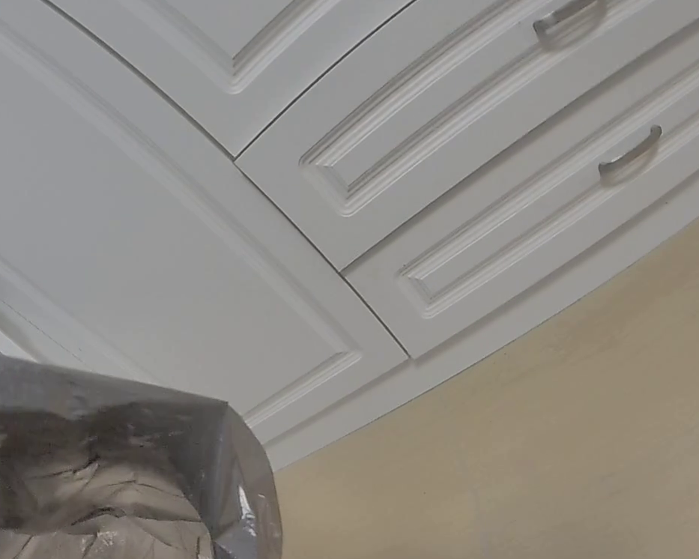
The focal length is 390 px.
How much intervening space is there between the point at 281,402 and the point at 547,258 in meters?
0.44

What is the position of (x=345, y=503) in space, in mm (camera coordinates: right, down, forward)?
(6, 338, 534)

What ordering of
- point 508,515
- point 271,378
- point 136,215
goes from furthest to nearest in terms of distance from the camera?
point 271,378
point 136,215
point 508,515

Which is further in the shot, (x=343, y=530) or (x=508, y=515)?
(x=343, y=530)

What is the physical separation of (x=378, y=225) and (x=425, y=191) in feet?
0.21

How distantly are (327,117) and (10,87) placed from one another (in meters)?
0.37

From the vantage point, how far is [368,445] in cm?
60.8

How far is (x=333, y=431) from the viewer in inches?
25.39

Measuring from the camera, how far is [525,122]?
439mm

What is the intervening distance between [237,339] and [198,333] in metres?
0.06

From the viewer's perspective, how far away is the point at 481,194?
18.89 inches

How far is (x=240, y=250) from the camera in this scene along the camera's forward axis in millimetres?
480

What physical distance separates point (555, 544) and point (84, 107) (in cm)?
69.9

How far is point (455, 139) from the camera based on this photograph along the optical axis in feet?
1.45

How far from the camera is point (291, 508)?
58.6cm

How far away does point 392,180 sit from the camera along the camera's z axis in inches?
18.01

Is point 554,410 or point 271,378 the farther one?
point 271,378

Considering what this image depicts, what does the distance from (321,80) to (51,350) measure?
552 millimetres

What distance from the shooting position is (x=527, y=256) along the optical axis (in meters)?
0.52

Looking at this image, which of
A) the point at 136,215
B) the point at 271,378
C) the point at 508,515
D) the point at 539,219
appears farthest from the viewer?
the point at 271,378

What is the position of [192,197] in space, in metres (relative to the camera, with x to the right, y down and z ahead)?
(-0.179, -0.104, 0.444)

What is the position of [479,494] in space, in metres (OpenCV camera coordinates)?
(0.172, 0.250, 0.429)

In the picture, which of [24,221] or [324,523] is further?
[324,523]
